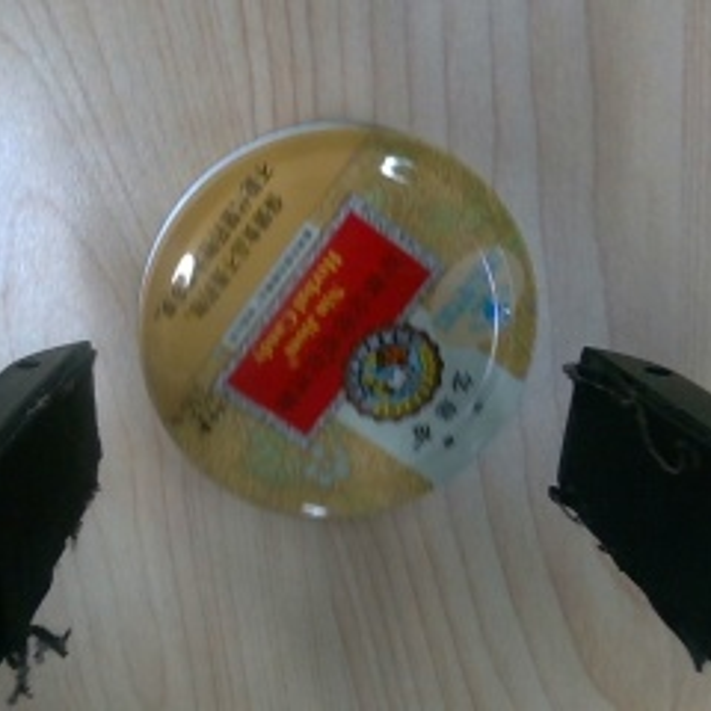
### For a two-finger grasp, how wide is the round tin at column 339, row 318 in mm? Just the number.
69

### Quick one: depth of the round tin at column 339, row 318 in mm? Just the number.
111

